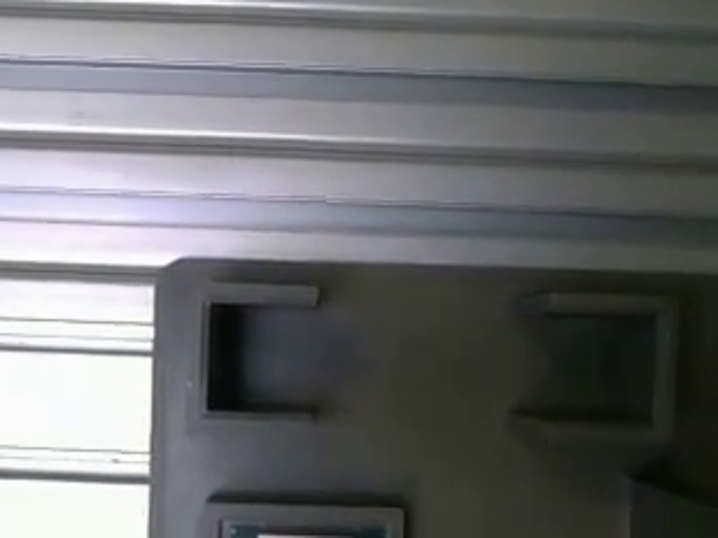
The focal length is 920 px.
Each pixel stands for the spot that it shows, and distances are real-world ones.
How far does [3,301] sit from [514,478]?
164 mm

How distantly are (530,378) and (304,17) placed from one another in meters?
0.129

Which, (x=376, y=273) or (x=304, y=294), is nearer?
(x=304, y=294)

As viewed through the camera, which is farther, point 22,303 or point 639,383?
point 22,303

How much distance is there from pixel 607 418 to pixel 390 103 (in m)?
0.115

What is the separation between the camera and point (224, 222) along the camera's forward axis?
28.3 centimetres

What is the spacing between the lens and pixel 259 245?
282mm

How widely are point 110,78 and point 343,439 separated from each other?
0.131 meters

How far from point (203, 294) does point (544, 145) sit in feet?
0.391

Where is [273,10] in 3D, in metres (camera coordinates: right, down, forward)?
(-0.026, -0.078, 0.289)

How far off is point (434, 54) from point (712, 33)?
0.278ft

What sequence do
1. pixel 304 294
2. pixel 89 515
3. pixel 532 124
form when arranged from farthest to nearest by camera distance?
pixel 532 124 → pixel 89 515 → pixel 304 294

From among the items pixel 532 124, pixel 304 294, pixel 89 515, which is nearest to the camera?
pixel 304 294

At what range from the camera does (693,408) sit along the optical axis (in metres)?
0.283

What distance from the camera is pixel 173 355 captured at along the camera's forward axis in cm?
27.1

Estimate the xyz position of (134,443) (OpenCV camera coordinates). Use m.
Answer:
(-0.069, 0.053, 0.275)

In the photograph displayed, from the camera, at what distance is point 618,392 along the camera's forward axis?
0.275 meters

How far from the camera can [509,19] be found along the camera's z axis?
295 millimetres

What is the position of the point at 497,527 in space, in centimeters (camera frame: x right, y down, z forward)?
(4.2, 7.8, 27.5)

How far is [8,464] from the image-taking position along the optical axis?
0.892 feet

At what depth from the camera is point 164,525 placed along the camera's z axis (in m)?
0.266

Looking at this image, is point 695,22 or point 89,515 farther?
point 695,22

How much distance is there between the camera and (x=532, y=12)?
295 millimetres
